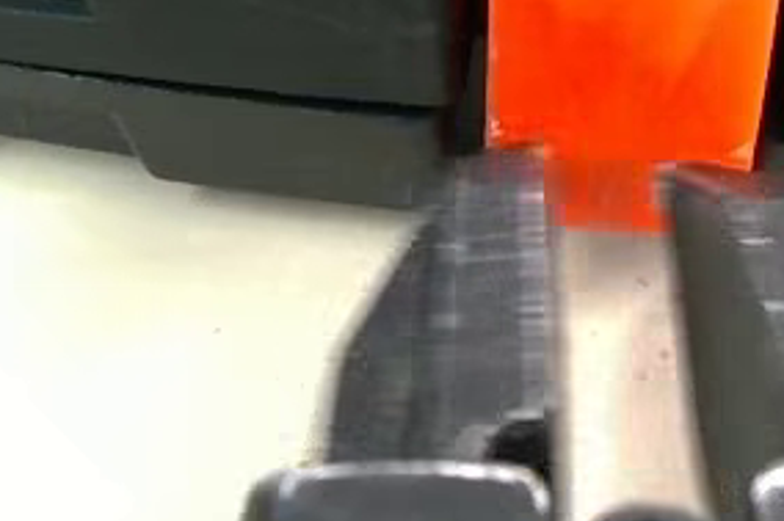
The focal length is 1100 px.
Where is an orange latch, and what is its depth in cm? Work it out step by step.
Position in the image: (628, 48)
Edges: (490, 54), (768, 70)
Span in the image = √((768 − 490)² + (70 − 54)²) = 278 px
Real span ≈ 2.6 cm
Depth = focal length × real span ÷ span in the image = 1100 × 2.6 ÷ 278 = 10.3 cm
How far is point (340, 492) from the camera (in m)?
0.060
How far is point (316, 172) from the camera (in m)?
0.133
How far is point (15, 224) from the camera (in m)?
0.142
